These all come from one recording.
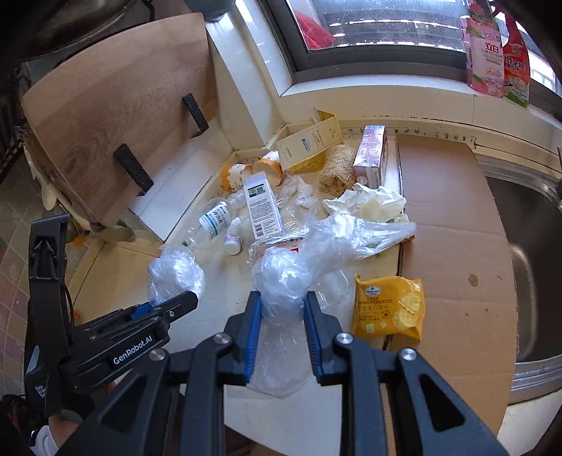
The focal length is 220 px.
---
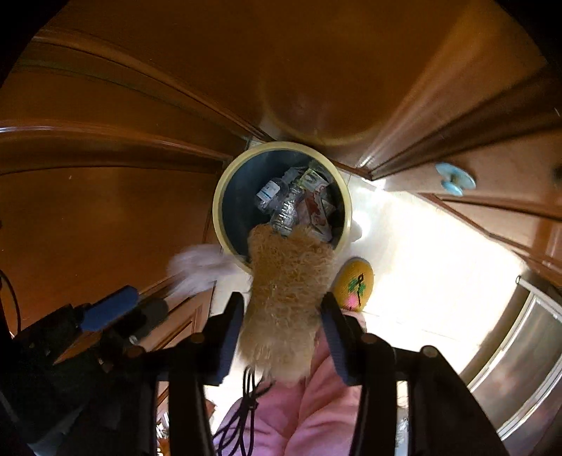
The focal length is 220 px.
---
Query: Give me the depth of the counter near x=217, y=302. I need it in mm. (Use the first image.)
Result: 277 mm
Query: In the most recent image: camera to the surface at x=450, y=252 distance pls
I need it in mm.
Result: 482 mm
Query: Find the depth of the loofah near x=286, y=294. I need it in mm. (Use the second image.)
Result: 121 mm
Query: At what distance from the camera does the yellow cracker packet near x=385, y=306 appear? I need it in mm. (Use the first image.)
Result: 172 mm
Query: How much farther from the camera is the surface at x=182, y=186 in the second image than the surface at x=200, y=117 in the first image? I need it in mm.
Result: 50 mm
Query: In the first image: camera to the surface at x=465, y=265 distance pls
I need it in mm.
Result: 177 mm
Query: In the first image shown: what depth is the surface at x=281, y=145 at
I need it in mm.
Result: 329 mm
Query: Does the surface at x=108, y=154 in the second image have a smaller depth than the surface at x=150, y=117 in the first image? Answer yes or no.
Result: Yes
